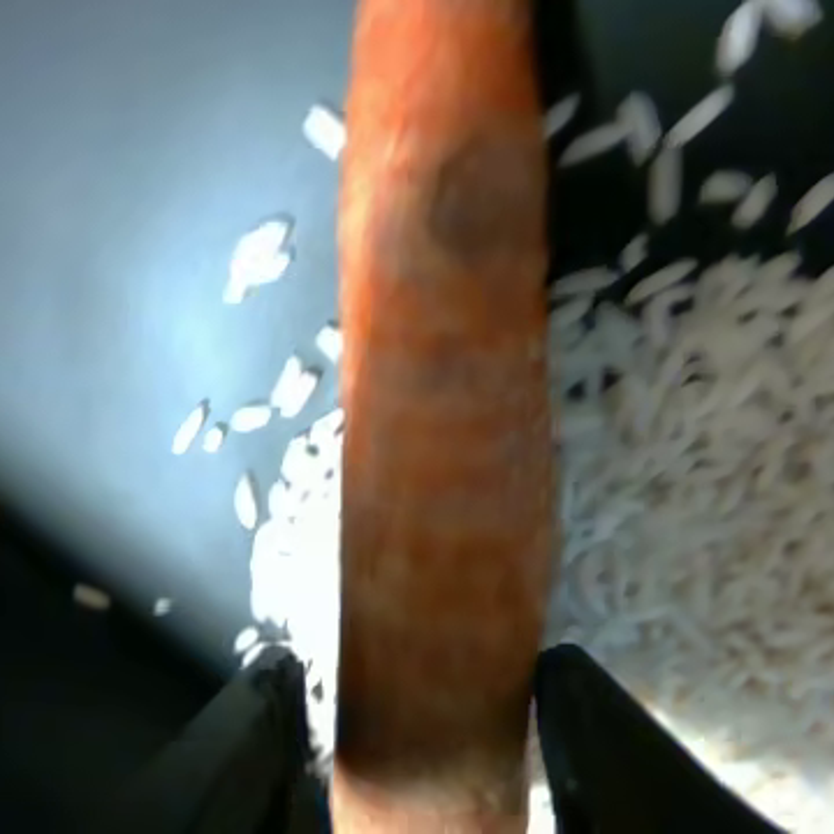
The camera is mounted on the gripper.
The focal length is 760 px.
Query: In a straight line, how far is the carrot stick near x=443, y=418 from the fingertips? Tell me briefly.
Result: 4.1 cm away.
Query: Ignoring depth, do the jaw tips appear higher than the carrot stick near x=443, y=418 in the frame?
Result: No.
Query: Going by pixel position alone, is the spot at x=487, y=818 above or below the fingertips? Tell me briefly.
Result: In the 2D image, the spot at x=487, y=818 is below the fingertips.
